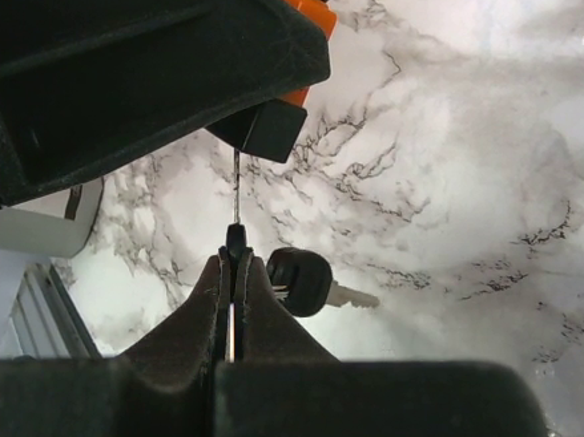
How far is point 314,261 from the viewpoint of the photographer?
17.2cm

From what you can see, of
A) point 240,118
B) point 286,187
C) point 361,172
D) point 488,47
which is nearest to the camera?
point 240,118

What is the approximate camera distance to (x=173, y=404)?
0.04 meters

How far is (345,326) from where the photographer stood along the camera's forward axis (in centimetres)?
22.5

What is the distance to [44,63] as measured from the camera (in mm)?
87

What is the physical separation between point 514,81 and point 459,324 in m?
0.09

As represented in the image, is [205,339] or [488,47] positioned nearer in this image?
[205,339]

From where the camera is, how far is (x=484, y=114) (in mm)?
197

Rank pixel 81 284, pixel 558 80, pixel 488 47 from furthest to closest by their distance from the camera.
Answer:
pixel 81 284, pixel 488 47, pixel 558 80

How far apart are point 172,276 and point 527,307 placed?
0.760ft

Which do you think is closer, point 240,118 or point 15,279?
point 240,118

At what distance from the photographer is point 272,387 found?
0.109 feet

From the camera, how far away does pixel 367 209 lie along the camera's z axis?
230 mm

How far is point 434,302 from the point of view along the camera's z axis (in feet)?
0.64

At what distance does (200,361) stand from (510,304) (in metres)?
0.13

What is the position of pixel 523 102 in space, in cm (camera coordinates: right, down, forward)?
(8.1, -4.1, 18.7)

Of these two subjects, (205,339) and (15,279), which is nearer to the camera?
(205,339)

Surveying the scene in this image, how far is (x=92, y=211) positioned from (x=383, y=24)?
0.33 m

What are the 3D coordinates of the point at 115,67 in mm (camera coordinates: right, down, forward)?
(-35, -30, 101)

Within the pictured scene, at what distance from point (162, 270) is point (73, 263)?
18.3 cm

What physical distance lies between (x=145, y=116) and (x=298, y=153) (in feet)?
0.55

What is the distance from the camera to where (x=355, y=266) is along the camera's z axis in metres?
0.23

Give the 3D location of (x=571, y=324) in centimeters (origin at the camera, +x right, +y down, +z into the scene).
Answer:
(8.3, 3.2, 16.0)
